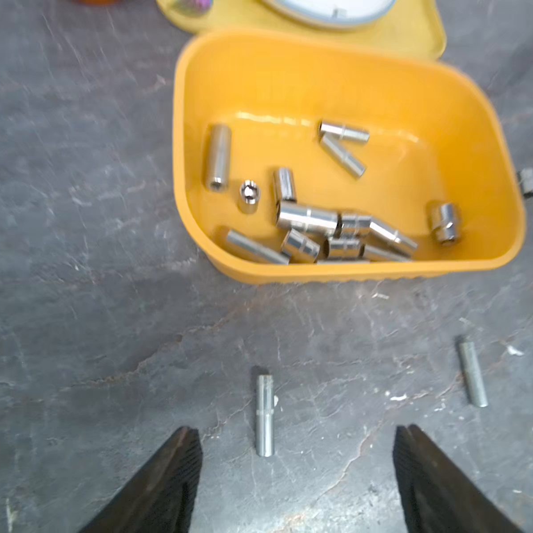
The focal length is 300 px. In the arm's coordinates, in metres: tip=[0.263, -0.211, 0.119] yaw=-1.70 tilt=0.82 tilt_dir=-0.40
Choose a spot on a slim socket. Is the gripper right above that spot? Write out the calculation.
Slim socket: at (264, 415)
Going straight down, the gripper lands at: (249, 404)
Gap right in the image ≈ 0.009 m
Gap up in the image ≈ -0.006 m
Image right, in the arm's axes = (cos(yaw), sin(yaw)) = (cos(-1.70), sin(-1.70)) = (-0.129, -0.992)
Image up, in the arm's axes = (-sin(yaw), cos(yaw)) = (0.992, -0.129)
Move = gap right × image right + gap up × image up = 0.009 × (-0.129, -0.992) + (-0.006) × (0.992, -0.129) = (-0.007, -0.008) m
Goal = tip + move = (0.263, -0.211) + (-0.007, -0.008) = (0.256, -0.219) m
Length of the move = √((-0.007)² + (-0.008)²) = 0.011 m
Lined up (within 0.02 m)? 0.011 < 0.02, so yes
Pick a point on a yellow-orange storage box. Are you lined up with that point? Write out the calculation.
Yellow-orange storage box: at (288, 69)
Going straight down, the gripper lands at: (249, 404)
Gap right in the image ≈ 0.012 m
Gap up in the image ≈ 0.223 m
Image right, in the arm's axes = (cos(yaw), sin(yaw)) = (cos(-1.70), sin(-1.70)) = (-0.129, -0.992)
Image up, in the arm's axes = (-sin(yaw), cos(yaw)) = (0.992, -0.129)
Move = gap right × image right + gap up × image up = 0.012 × (-0.129, -0.992) + 0.223 × (0.992, -0.129) = (0.220, -0.041) m
Goal = tip + move = (0.263, -0.211) + (0.220, -0.041) = (0.483, -0.252) m
Length of the move = √(0.220² + (-0.041)²) = 0.224 m
Lined up (within 0.02 m)? 0.224 ≥ 0.02, so no
